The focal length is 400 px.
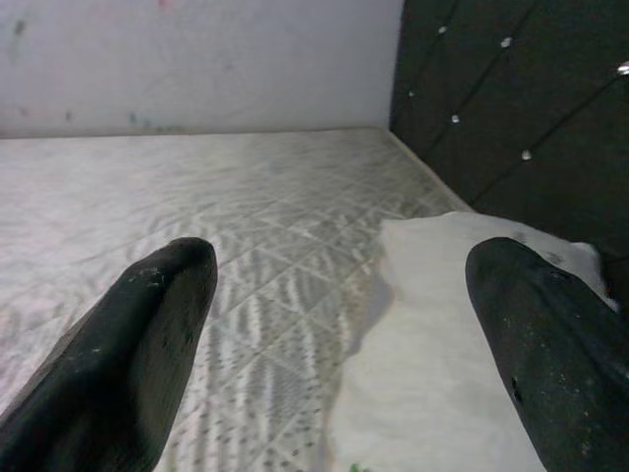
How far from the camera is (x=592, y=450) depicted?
0.200ft

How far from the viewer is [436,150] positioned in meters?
1.02

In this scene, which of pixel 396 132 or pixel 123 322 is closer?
pixel 123 322

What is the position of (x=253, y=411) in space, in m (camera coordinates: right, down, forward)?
(-0.075, 0.208, 0.473)

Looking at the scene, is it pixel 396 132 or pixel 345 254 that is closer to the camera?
pixel 345 254

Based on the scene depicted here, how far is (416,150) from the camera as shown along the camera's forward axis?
1.14m

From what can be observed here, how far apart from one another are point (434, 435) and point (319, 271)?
0.41 meters

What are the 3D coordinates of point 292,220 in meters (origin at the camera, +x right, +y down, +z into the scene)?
(-0.051, -0.032, 0.835)

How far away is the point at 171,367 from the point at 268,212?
78.9cm

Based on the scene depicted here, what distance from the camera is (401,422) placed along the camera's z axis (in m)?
0.32

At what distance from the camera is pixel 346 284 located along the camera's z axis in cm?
67.2

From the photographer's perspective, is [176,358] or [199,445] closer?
[176,358]

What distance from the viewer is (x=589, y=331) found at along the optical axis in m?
0.06

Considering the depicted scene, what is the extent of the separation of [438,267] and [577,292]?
42.0cm

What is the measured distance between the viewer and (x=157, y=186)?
0.94 meters

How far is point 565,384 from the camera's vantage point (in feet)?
0.21

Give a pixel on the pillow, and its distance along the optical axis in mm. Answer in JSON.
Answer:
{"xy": [442, 335], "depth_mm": 383}

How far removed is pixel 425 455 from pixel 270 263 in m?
0.46
